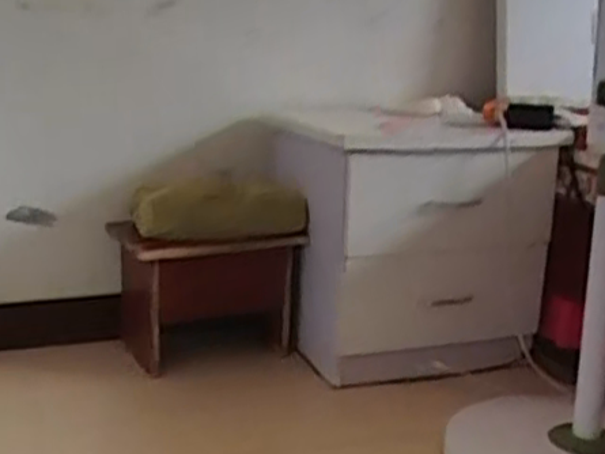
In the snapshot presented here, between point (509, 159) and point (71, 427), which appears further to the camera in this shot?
point (509, 159)

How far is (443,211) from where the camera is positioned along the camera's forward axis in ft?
5.050

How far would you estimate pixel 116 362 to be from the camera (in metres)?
1.719

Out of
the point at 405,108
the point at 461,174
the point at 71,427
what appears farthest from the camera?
the point at 405,108

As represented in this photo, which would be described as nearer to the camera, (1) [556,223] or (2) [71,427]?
(2) [71,427]

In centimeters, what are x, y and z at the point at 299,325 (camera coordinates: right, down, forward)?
(-0.5, 19.6, 171.0)

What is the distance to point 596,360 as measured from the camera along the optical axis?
1.297 meters

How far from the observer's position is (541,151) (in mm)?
1579

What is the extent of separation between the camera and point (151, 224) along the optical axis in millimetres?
1548

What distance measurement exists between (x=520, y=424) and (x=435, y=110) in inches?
24.65

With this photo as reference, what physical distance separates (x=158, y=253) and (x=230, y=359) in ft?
0.926

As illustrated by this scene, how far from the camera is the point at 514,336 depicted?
1684 mm

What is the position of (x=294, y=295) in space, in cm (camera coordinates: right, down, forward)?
(-1.6, 13.5, 168.8)

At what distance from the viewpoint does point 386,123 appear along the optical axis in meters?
1.621

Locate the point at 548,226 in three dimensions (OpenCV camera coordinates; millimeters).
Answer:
(463, -1, 1637)

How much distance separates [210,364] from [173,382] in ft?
0.314

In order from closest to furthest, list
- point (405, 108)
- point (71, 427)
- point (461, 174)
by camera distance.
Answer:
point (71, 427) → point (461, 174) → point (405, 108)

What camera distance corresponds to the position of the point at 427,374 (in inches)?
65.34

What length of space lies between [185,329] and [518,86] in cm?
86.0

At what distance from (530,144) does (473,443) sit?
54.1 cm

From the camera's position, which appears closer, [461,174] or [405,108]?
[461,174]

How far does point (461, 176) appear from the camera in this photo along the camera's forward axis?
1522 millimetres

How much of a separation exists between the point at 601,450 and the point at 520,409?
7.36 inches
